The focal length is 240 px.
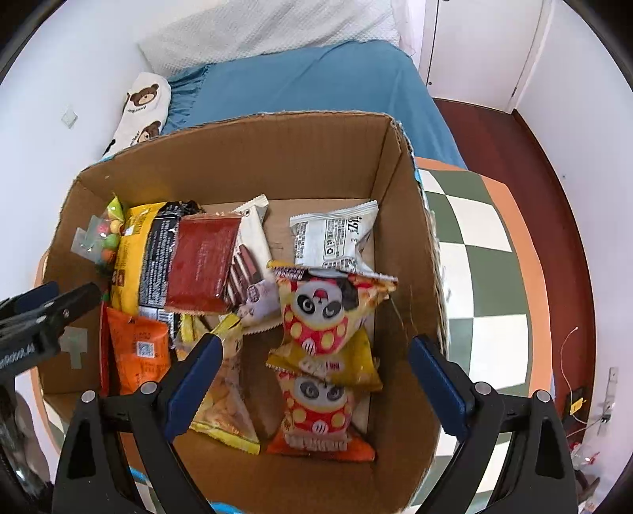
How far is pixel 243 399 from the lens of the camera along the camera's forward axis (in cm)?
17.4

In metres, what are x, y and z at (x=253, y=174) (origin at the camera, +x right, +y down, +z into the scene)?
(-0.055, -0.080, 0.193)

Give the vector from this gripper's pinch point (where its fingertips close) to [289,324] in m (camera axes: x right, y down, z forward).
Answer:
(-0.019, 0.001, 0.027)

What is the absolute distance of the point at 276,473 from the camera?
5.05 inches

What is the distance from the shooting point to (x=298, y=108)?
2.503ft

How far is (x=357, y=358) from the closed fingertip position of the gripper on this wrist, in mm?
39

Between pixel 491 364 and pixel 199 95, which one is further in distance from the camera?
pixel 199 95

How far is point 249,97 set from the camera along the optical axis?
82.9cm

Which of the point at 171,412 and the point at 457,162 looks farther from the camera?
the point at 457,162

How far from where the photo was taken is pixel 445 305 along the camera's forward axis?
0.340ft

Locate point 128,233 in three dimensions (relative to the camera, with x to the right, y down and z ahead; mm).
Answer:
(-200, -36, 199)

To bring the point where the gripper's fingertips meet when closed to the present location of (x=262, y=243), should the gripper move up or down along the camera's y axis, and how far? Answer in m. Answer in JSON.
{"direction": "up", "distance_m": 0.056}

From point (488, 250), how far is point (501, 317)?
0.245ft

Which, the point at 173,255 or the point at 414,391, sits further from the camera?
the point at 173,255

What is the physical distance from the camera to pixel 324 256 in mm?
181

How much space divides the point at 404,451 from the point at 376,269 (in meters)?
0.144

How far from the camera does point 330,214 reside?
0.198 m

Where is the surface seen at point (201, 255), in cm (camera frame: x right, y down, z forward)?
(-9.7, -1.0, 18.8)

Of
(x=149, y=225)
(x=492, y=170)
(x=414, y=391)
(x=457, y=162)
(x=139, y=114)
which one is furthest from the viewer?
(x=492, y=170)

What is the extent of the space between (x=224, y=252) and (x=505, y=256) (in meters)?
0.289

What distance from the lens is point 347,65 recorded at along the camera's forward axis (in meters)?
0.813

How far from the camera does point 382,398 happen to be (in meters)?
0.156

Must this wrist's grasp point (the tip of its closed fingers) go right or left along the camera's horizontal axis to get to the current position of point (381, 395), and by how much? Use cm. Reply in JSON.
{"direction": "right", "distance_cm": 4.7}

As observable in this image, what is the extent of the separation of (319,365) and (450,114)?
1846 mm

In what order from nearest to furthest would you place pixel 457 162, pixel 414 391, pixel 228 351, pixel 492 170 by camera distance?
pixel 414 391, pixel 228 351, pixel 457 162, pixel 492 170

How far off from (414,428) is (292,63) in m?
1.340

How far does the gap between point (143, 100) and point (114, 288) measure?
1.266m
